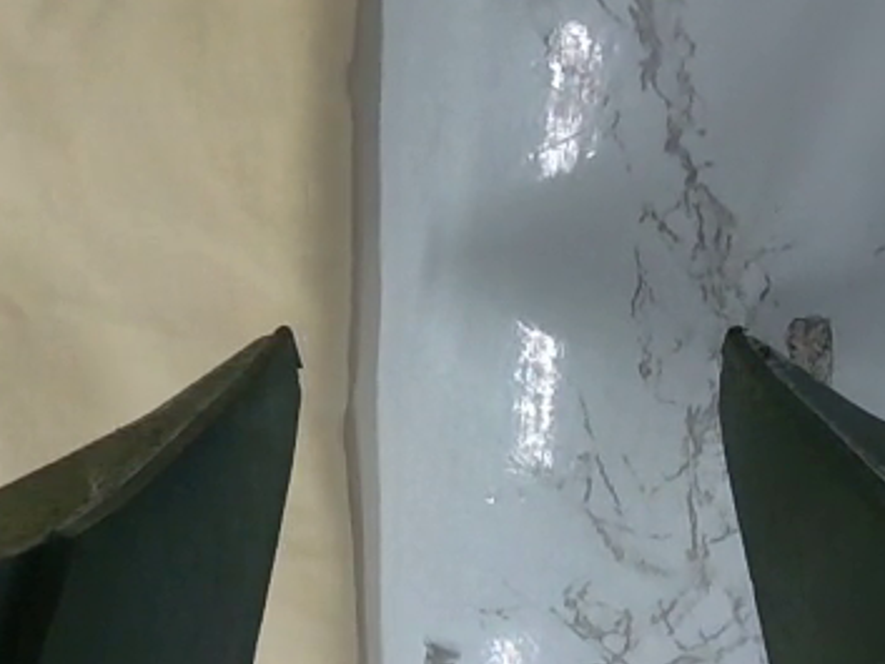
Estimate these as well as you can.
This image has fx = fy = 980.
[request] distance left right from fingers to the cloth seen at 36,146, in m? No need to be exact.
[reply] left 0.09 m
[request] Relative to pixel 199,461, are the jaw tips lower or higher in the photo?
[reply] higher
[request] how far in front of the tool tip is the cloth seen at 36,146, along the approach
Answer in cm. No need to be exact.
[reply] around 5 cm
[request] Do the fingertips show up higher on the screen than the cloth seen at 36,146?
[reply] no
